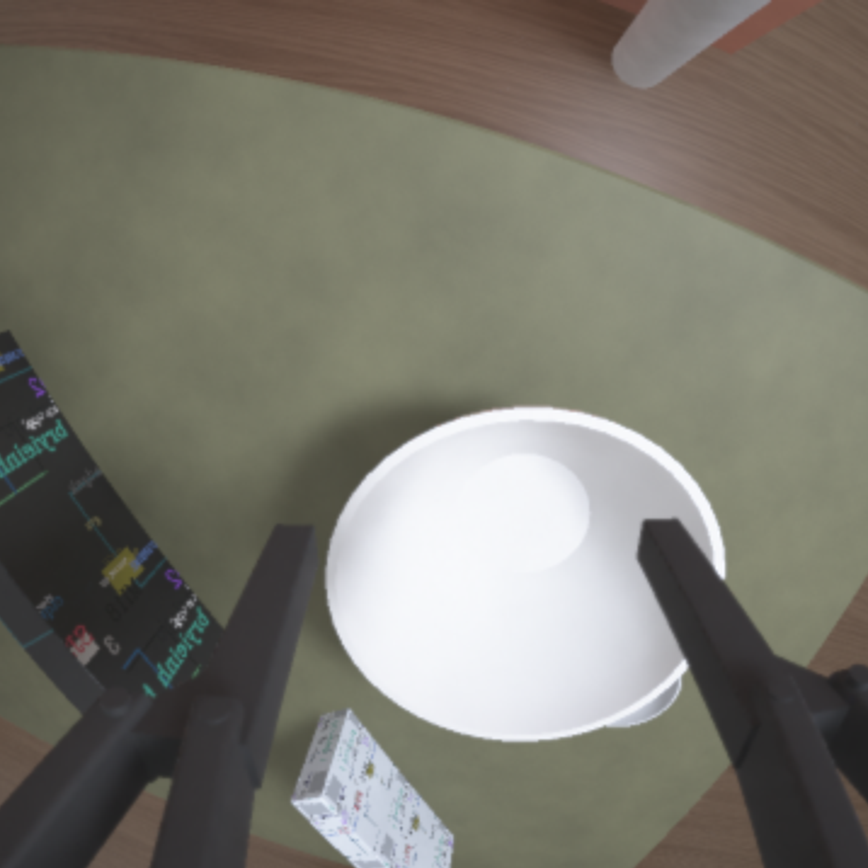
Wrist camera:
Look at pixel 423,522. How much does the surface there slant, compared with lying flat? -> 54°
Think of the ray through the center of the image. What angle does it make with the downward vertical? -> 21°
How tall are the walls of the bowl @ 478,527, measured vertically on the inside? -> 72 millimetres
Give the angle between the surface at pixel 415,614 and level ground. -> 59°
